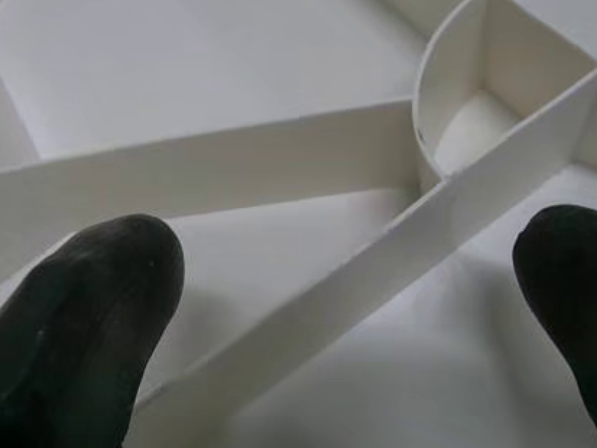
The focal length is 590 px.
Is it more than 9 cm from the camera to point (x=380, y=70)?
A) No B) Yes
B
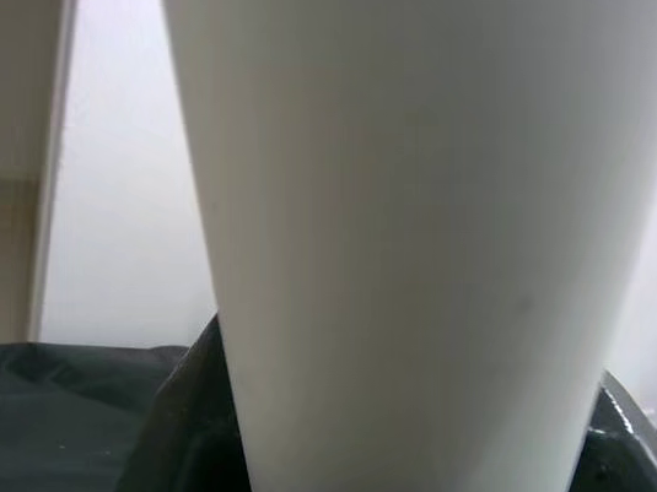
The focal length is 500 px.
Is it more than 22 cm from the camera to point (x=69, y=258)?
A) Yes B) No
A
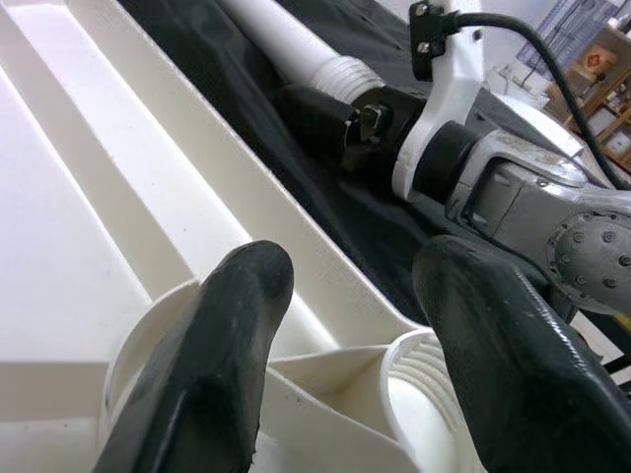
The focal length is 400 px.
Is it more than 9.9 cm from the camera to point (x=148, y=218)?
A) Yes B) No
A
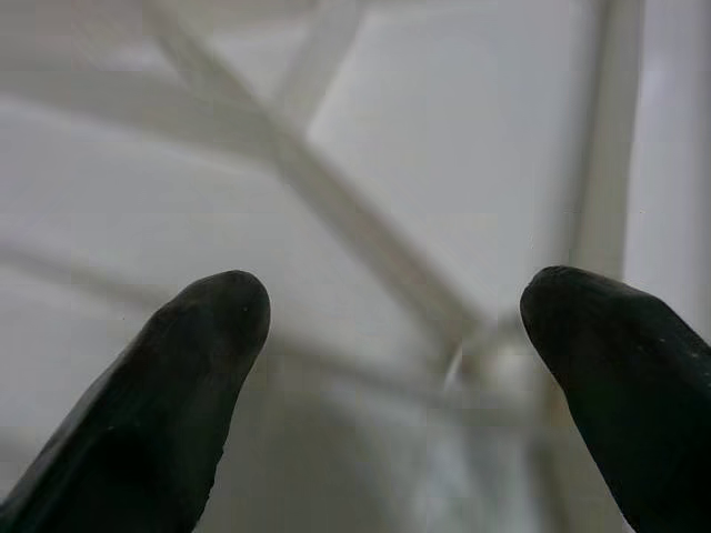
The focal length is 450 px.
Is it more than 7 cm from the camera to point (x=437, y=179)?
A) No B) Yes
B
